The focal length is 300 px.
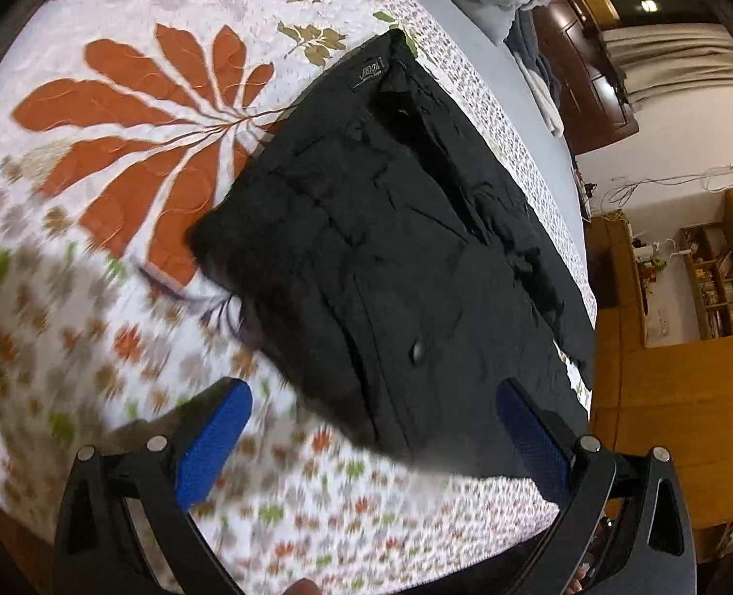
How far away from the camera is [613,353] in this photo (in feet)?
4.636

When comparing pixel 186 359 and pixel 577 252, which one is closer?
pixel 186 359

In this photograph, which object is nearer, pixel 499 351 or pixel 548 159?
pixel 499 351

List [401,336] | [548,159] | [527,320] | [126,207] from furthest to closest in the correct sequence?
[548,159] → [527,320] → [401,336] → [126,207]

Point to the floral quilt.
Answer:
(105, 184)

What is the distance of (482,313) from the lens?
0.229 meters

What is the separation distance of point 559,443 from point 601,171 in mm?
2471

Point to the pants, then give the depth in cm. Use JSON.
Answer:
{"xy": [395, 252], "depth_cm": 16.7}

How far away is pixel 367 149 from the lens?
0.167 meters

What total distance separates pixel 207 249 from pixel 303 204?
0.155 feet

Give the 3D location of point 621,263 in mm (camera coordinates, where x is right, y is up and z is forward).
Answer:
(1915, 263, 1618)

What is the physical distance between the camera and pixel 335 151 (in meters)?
0.148

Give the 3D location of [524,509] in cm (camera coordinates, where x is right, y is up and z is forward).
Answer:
(23.2, -31.5, 31.1)

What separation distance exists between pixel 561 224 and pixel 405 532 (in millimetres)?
780

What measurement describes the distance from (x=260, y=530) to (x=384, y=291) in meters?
0.140

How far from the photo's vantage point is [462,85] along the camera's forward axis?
0.401 meters

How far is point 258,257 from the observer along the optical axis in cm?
10.9

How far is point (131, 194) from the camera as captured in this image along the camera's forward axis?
85 millimetres

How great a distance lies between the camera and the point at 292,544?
11.2cm
